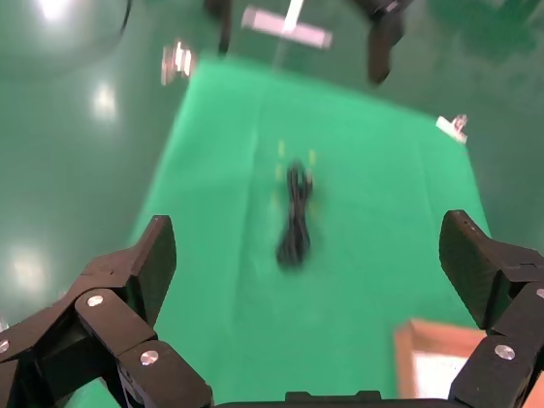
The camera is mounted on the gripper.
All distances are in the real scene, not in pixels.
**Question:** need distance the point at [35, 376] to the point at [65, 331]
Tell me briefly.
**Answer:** It's about 1.1 cm.

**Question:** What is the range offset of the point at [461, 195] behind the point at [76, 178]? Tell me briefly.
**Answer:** 19.2 cm more distance.

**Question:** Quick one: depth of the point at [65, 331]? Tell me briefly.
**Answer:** I'd estimate 9.8 cm.

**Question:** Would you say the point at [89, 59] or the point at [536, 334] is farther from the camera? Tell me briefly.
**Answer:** Probably the point at [89, 59].

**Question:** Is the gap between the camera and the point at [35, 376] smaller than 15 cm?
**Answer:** yes

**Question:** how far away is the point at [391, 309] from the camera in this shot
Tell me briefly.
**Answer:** 61.2 cm or so.

